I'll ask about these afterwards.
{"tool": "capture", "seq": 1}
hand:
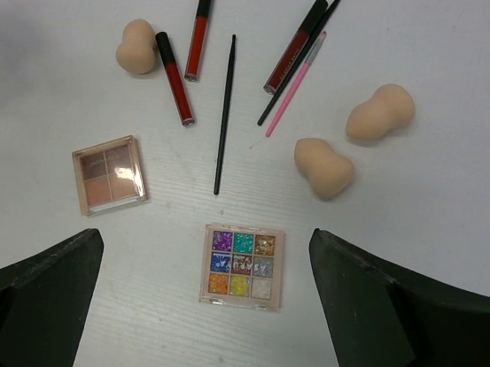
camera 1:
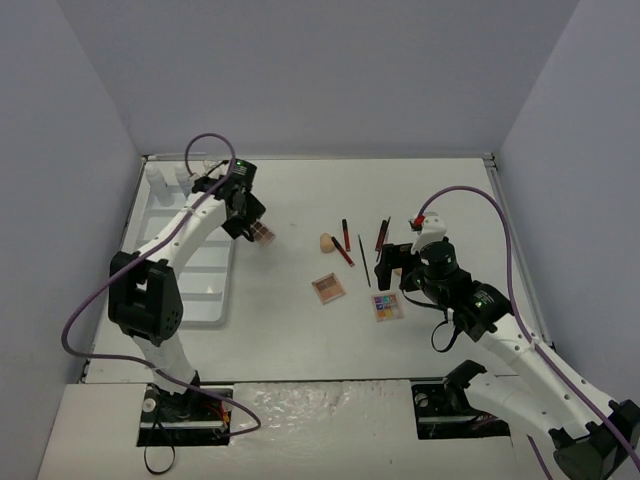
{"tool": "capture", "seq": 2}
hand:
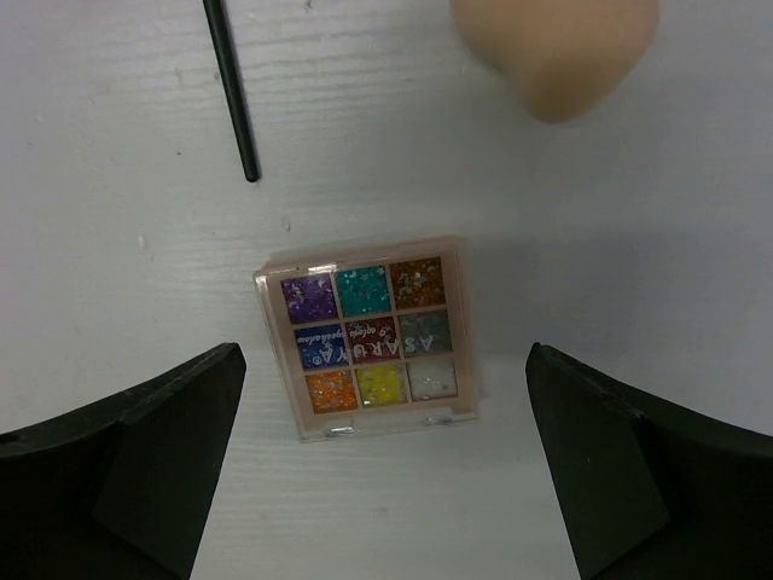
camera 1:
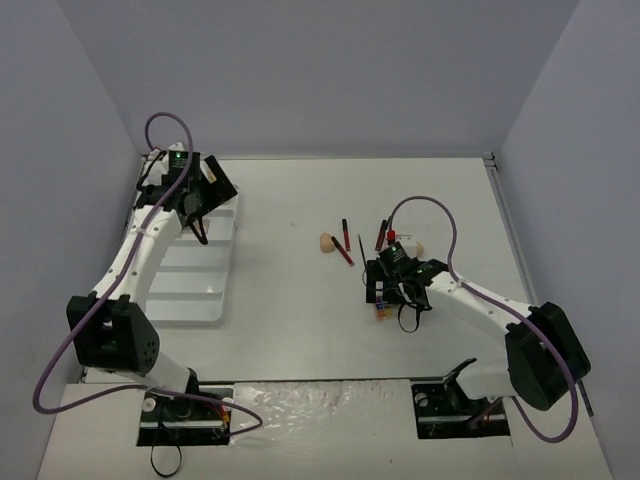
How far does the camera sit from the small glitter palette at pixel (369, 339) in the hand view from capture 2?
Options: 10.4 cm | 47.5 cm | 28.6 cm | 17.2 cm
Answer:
17.2 cm
